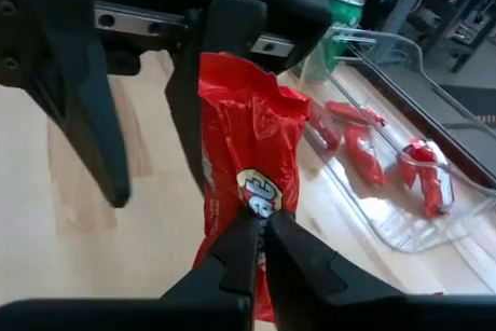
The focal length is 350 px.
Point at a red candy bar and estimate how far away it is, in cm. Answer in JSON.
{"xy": [359, 145], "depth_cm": 40.8}
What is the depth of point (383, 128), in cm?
49.0
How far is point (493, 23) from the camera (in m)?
3.125
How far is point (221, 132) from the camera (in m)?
0.105
